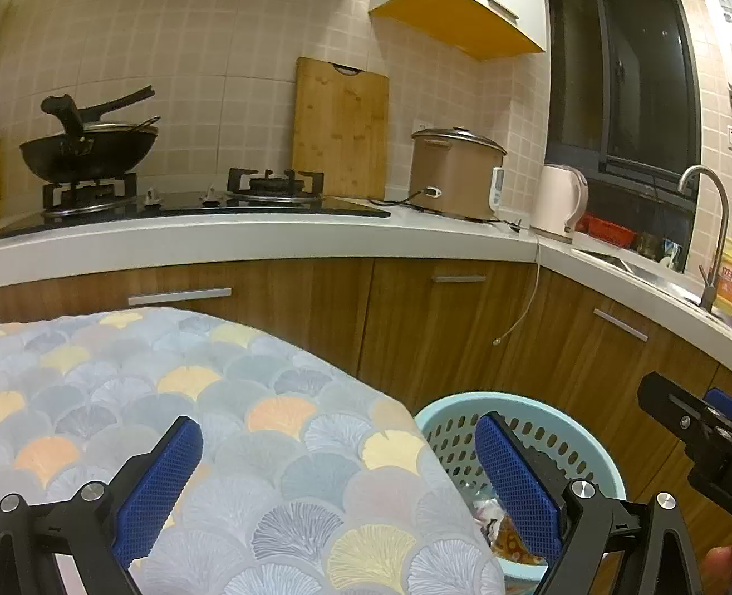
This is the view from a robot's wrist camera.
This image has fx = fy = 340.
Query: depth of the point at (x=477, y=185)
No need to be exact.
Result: 83 centimetres
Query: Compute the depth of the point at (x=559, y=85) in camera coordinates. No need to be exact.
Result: 116 centimetres
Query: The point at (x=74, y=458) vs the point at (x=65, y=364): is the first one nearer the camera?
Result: yes
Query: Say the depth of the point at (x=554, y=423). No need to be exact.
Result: 38 centimetres
